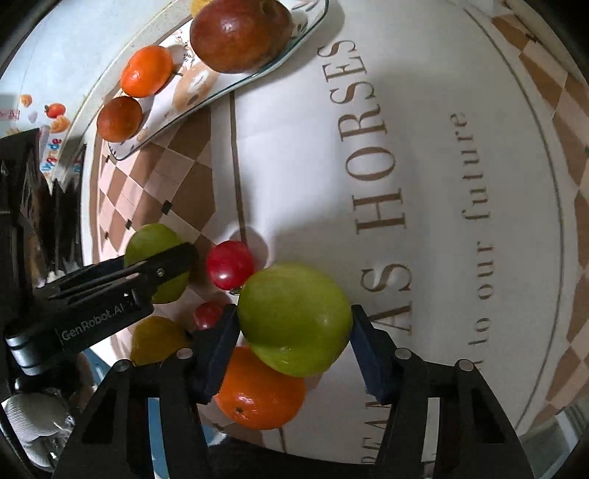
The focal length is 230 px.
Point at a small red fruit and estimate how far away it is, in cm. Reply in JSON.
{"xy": [230, 264], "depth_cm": 13.1}
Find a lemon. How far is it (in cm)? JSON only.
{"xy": [157, 340], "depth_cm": 15.0}
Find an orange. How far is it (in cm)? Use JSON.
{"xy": [259, 390], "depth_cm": 11.0}
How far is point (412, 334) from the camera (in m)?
0.12
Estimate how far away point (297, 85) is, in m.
0.13
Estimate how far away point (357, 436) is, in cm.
13.3
